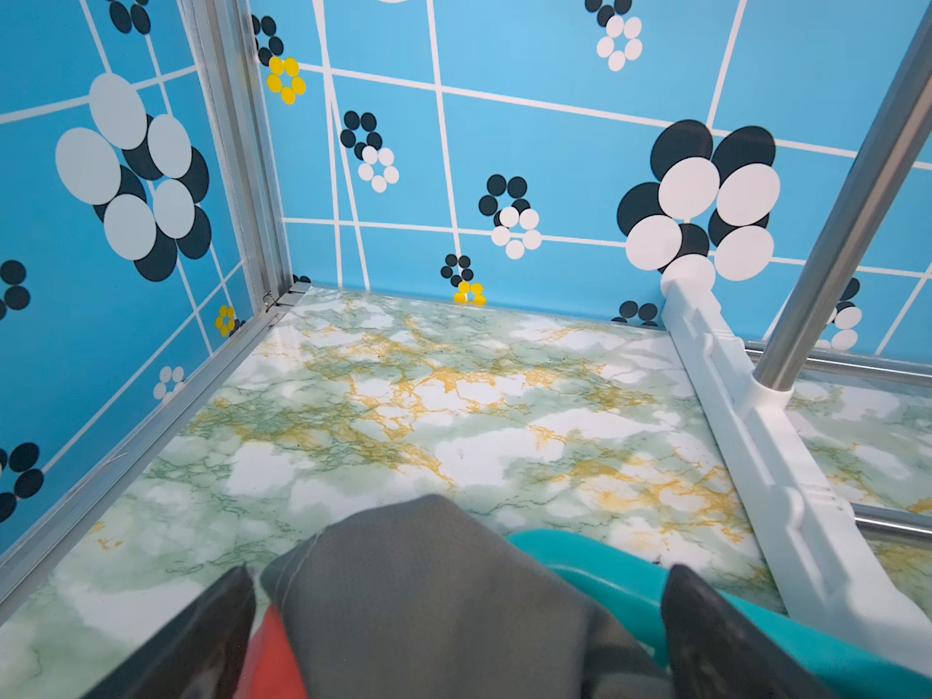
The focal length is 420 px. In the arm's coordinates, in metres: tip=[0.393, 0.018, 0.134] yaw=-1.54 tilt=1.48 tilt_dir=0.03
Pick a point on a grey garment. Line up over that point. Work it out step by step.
Grey garment: pixel (432, 634)
Spot straight below the gripper: (448, 600)
Gap right in the image ~ -0.003 m
Gap up in the image ~ -0.006 m
Image right, in the arm's axes = (cos(yaw), sin(yaw)) = (cos(-1.54), sin(-1.54)) = (0.031, -1.000)
Image up, in the arm's axes = (-sin(yaw), cos(yaw)) = (1.000, 0.031)
Move = gap right * image right + gap up * image up = -0.003 * (0.031, -1.000) + (-0.006) * (1.000, 0.031) = (-0.006, 0.003) m
Goal = tip + move = (0.393, 0.018) + (-0.006, 0.003) = (0.387, 0.021) m
Distance to move = sqrt((-0.006)**2 + 0.003**2) = 0.007 m
Lined up before the move (within 0.02 m)? 0.007 < 0.02, so yes
